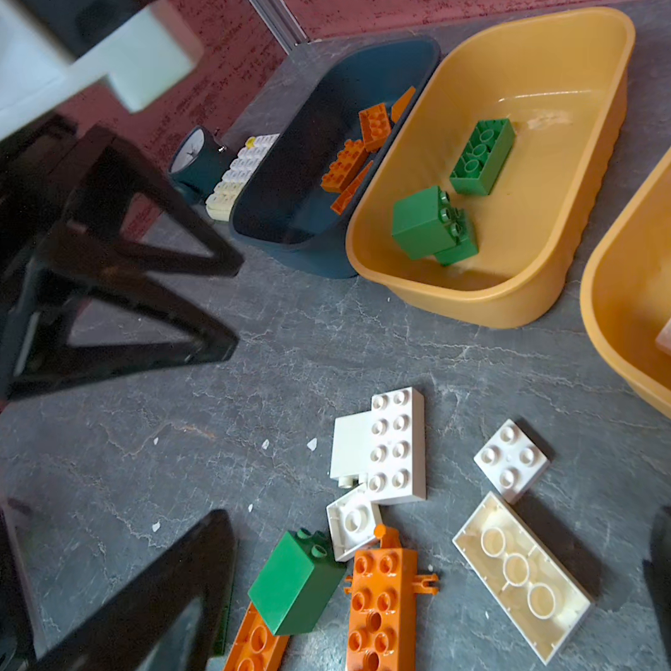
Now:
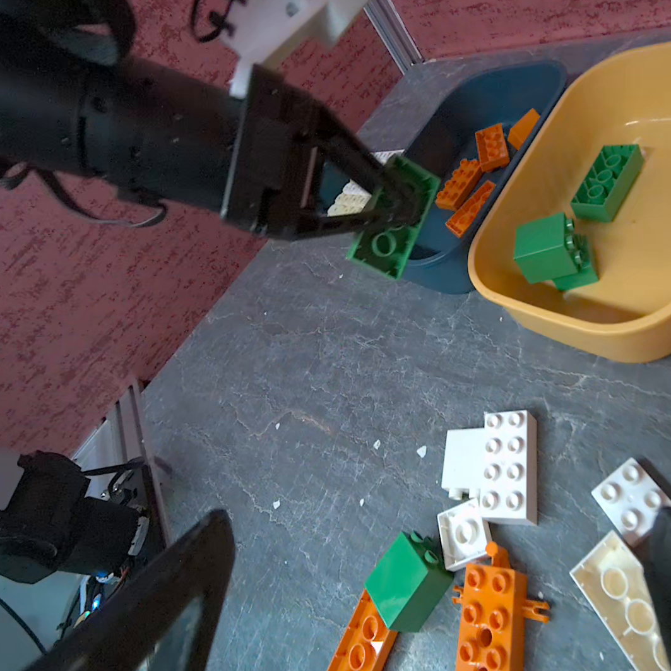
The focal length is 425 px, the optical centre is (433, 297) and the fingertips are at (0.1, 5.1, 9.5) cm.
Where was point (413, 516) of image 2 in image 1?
[304, 513]
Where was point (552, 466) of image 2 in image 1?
[438, 439]
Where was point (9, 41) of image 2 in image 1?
out of view
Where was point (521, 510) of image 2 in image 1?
[407, 487]
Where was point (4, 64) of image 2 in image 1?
out of view
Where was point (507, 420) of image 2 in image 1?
[393, 399]
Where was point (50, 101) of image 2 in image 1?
out of view
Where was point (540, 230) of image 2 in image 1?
[414, 206]
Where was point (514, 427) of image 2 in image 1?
[399, 405]
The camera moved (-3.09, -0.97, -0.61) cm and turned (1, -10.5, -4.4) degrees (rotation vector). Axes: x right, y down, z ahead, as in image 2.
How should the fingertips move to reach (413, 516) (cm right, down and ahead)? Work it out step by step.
In image 1: (304, 513)
Lens distortion: small
Without the rotation = (304, 513) rotated by (-1, 10.5, 4.4) degrees = (369, 506)
Disparity in x = 369 - 413 = -44 px
Pixels from centre = 369 - 433 = -64 px
Depth = (focal length * move right - pixels from centre * move ahead) / disparity = (425 * (-3.09) - (-64) * (-0.61)) / (-44) = (-1313.25 - 39.04) / (-44) = -1352.29 / (-44) = 30.7 cm
Right of the camera ~ -1.5 cm
Down from the camera ~ 14.8 cm
Offset = (right, down, depth) - fingertips = (-1.5, 14.8, 30.7) - (0.1, 5.1, 9.5) = (-1.6, 9.7, 21.2) cm
Between the fingers? no
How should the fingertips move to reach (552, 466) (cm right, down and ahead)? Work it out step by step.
In image 1: (438, 439)
Lens distortion: small
Without the rotation = (438, 439) rotated by (-1, 10.5, 4.4) degrees = (506, 453)
Disparity in x = 506 - 552 = -46 px
Pixels from centre = 506 - 433 = 73 px
Depth = (focal length * move right - pixels from centre * move ahead) / disparity = (425 * (-3.09) - 73 * (-0.61)) / (-46) = (-1313.25 - (-44.53)) / (-46) = -1268.72 / (-46) = 27.6 cm
Right of the camera ~ 7.7 cm
Down from the camera ~ 10.3 cm
Offset = (right, down, depth) - fingertips = (7.7, 10.3, 27.6) - (0.1, 5.1, 9.5) = (7.6, 5.2, 18.1) cm
Between the fingers? no
